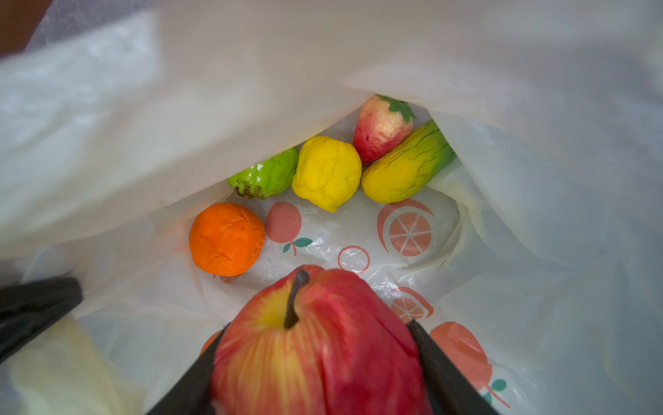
Looking at this photo, what's the depth of the strawberry seen at (382, 129)? Use a full sentence. -> The depth at the strawberry seen at (382, 129) is 21.0 cm.
please estimate depth for the red apple seen at (323, 359)
Use a full sentence. -> The distance between the camera and the red apple seen at (323, 359) comes out to 6.3 cm.
Next, the distance between the strawberry seen at (382, 129) and the red apple seen at (323, 359). Use a full sentence. -> The 3D distance between the strawberry seen at (382, 129) and the red apple seen at (323, 359) comes to 18.6 cm.
please estimate depth for the point at (210, 308)
Use a full sentence. -> From the viewpoint of this photo, the point at (210, 308) is 25.2 cm away.
